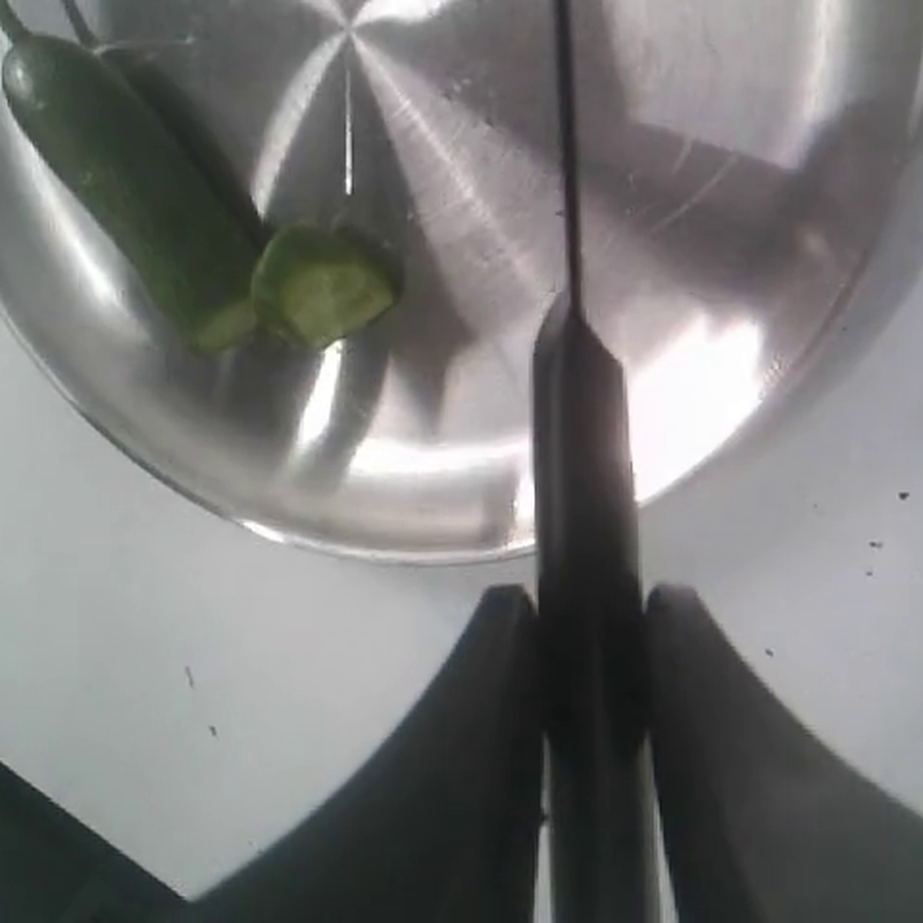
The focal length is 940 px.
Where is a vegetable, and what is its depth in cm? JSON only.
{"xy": [99, 135], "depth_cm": 22.6}
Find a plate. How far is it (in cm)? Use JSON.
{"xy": [748, 125], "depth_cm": 19.7}
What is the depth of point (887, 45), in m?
0.184
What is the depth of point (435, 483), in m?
0.249
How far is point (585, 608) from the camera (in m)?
0.108
